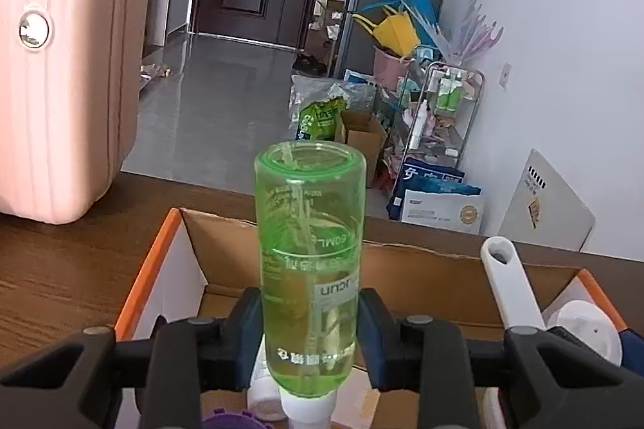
Question: To get to the green bottle, which way along the depth axis does the pink suitcase at pixel x=19, y=30 move, closer to the camera or farther from it?
Answer: closer

Question: Is the green bottle less than 0.57 inches in width? Write 1 for yes and 0 for no.
Answer: 0

Question: Is the pink suitcase at pixel x=19, y=30 sitting left or right of the green bottle in the photo?
Answer: left

Question: To get to the pink suitcase at pixel x=19, y=30, does the green bottle need to travel up or down in the frame?
Answer: up

